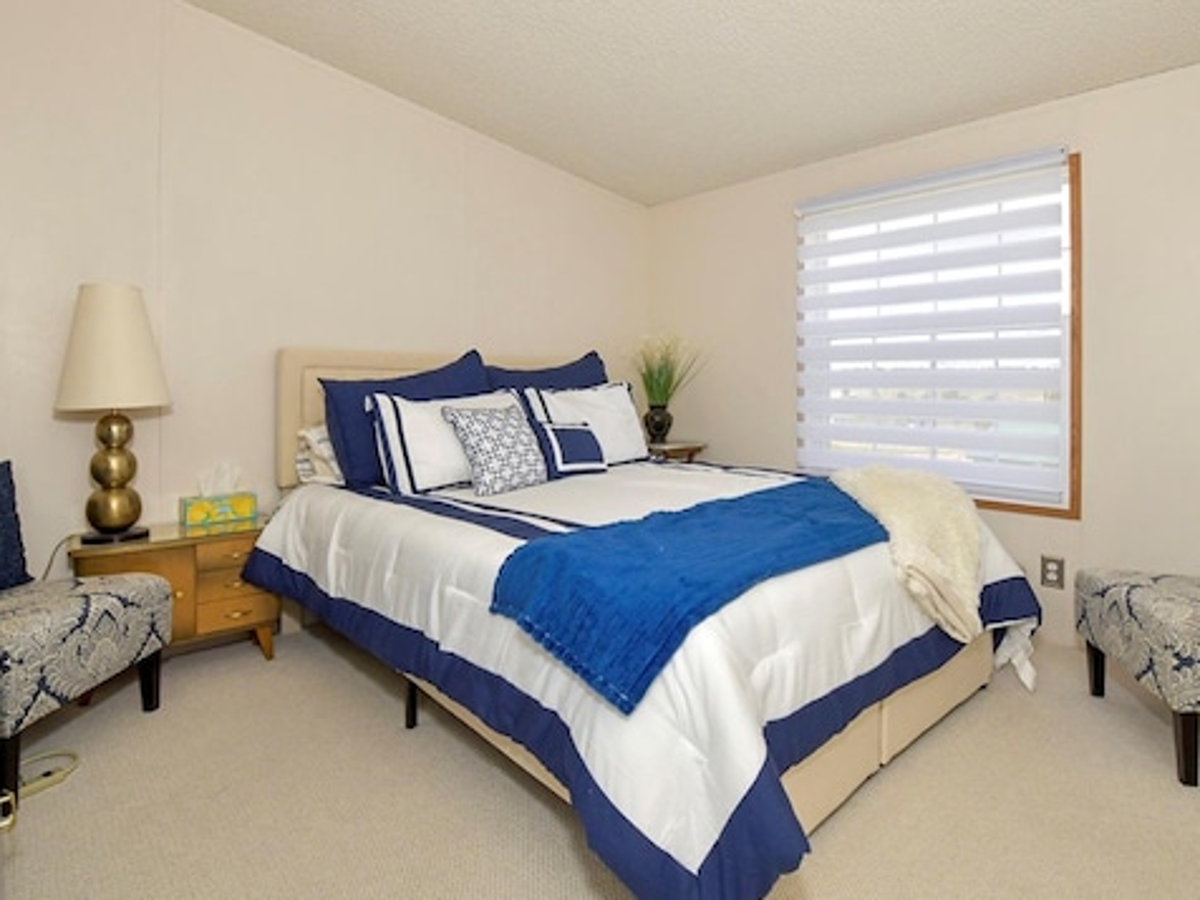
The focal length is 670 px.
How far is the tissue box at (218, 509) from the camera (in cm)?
279.0
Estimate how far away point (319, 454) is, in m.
2.97
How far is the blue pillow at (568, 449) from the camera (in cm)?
305.5
